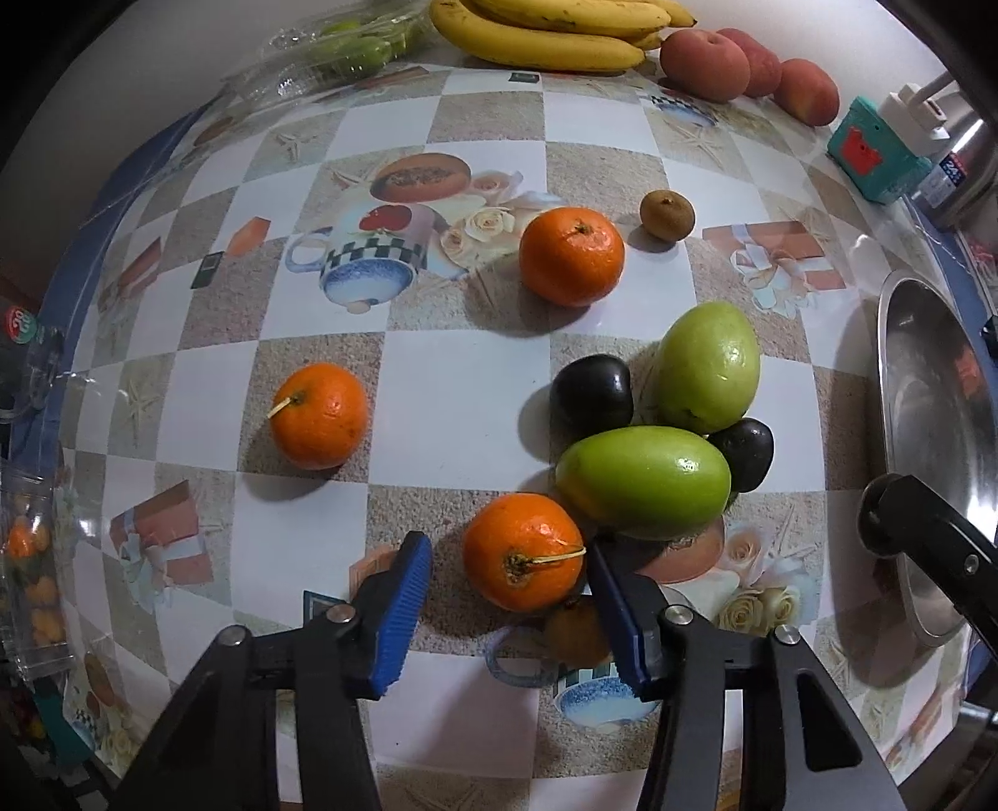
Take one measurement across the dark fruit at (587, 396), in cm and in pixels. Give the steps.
Physical size ≈ 2.8 cm
Edges: (550, 406), (630, 385)
Apparent size = √((630 − 550)² + (406 − 385)²) = 83 px
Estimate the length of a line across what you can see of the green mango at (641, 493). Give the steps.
Physical size ≈ 3.4 cm
Edges: (638, 537), (646, 425)
Apparent size = √((646 − 638)² + (537 − 425)²) = 112 px
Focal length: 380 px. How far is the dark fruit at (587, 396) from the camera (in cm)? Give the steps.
Depth = focal length × physical size / apparent size = 380 × 2.8 / 83 = 12.8 cm
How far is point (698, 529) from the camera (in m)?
0.109
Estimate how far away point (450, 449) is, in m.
0.138
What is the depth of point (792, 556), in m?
0.126
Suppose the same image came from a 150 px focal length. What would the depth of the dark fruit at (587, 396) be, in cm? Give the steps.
Depth = focal length × physical size / apparent size = 150 × 2.8 / 83 = 5.1 cm
